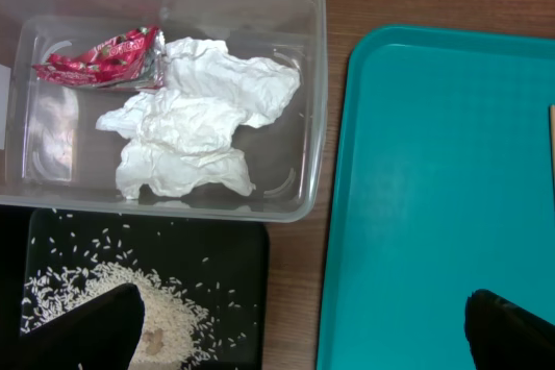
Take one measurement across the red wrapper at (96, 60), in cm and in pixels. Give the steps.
Real span ≈ 12.6 cm
Edges: (34, 64), (160, 56)
Span in pixels = sqrt((160 - 34)^2 + (64 - 56)^2) = 126 px
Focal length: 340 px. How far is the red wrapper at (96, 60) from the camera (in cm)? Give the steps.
Distance from the camera = focal length * real span / span in pixels = 340 * 12.6 / 126 = 34.0 cm
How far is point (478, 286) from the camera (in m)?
0.346
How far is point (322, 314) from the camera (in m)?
0.338
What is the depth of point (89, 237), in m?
0.348
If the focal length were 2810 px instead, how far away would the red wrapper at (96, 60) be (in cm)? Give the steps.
Distance from the camera = focal length * real span / span in pixels = 2810 * 12.6 / 126 = 281.0 cm
